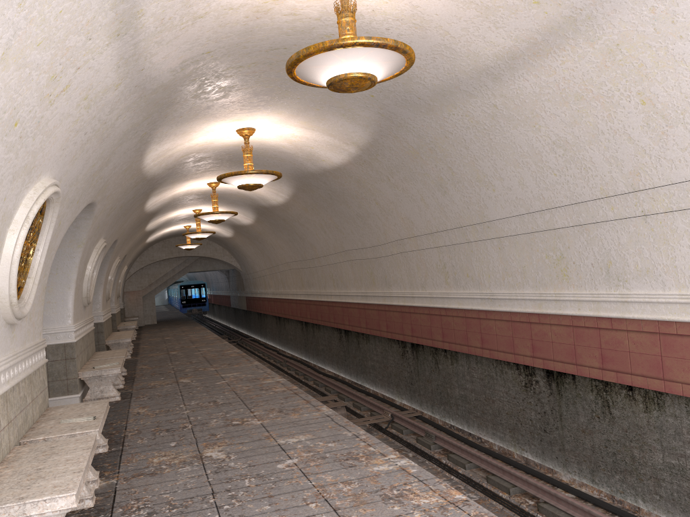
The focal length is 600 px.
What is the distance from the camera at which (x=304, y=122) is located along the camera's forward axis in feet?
29.0

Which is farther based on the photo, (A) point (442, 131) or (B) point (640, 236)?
(A) point (442, 131)

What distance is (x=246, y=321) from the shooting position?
1190 inches

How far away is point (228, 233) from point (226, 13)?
18.8 metres

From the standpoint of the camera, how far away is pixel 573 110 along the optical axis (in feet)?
18.2

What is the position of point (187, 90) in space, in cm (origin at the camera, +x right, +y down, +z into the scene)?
(-170, -182, 647)

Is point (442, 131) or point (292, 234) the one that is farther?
point (292, 234)

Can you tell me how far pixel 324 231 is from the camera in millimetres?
14173

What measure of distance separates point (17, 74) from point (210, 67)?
3095 millimetres

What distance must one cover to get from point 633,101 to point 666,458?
3.38 meters

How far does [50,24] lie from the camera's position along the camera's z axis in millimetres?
3136

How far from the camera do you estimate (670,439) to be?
5.67 m

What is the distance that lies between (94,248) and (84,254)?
1.10 m

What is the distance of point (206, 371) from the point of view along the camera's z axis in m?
11.4

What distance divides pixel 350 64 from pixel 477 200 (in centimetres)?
394

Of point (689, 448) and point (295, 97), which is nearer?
point (689, 448)

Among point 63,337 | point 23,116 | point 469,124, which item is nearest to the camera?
point 23,116

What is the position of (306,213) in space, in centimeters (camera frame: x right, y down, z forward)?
(-90, -106, 1418)

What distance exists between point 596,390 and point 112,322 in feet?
57.1

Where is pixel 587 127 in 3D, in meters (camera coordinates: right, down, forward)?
(2.26, -1.22, 5.55)

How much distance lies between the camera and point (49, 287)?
8.86 meters

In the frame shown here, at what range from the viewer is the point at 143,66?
497 cm

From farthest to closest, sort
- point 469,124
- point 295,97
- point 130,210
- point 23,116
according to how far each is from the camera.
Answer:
1. point 130,210
2. point 295,97
3. point 469,124
4. point 23,116
